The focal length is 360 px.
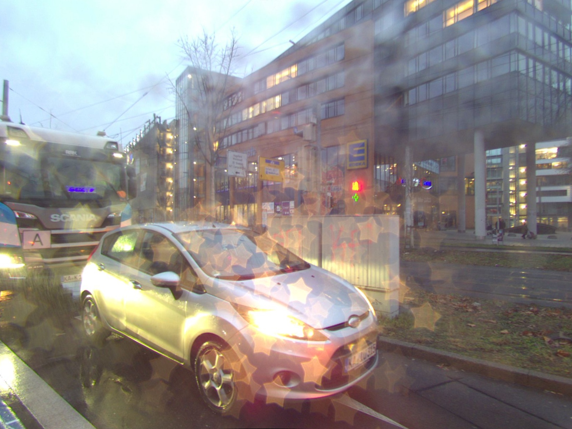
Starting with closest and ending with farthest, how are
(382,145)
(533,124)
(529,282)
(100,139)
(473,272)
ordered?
(100,139) < (529,282) < (473,272) < (533,124) < (382,145)

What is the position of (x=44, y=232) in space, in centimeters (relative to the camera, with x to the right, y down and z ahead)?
(-401, 30, 569)

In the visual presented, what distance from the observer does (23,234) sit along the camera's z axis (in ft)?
17.8

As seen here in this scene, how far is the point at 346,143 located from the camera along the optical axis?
40.7 m

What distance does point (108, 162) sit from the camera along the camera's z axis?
750 cm

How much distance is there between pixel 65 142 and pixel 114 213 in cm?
149

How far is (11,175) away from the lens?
6.36m

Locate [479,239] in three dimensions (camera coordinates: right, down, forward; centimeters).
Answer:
(1718, 219, 3280)

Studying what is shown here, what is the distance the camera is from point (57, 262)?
18.9ft

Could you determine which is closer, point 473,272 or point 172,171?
point 473,272

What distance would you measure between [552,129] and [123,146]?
3951 cm

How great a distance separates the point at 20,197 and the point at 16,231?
0.53 metres

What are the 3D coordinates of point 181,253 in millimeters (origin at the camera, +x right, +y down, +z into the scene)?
(-1493, 543, 5017)

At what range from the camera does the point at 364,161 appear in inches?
1546

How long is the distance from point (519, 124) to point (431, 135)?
7.20 metres

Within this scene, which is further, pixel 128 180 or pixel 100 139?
pixel 128 180

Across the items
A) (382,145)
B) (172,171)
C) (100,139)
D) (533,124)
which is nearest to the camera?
(100,139)

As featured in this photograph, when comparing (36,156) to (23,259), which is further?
(36,156)

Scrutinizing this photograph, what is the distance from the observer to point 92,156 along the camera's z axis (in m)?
7.03

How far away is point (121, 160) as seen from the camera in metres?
7.34

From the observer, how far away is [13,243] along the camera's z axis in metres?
5.41

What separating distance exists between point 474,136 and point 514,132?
328cm

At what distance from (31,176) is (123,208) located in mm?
2235
